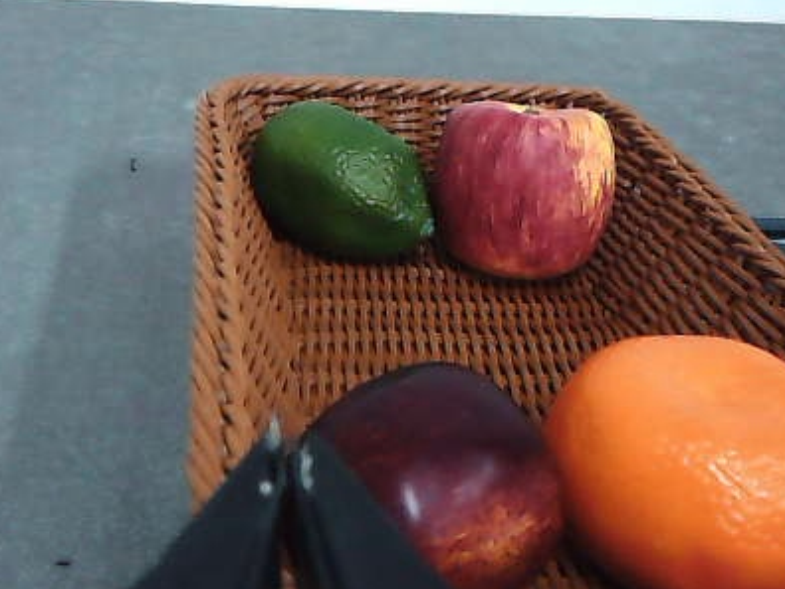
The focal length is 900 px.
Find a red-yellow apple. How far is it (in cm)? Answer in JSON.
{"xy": [526, 189], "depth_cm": 33.6}
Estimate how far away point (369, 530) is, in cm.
9.7
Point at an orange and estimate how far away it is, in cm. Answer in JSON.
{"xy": [708, 467], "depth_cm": 21.1}
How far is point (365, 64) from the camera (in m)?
0.623
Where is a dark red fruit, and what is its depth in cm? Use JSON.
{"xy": [450, 476], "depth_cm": 20.1}
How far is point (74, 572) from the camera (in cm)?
25.3
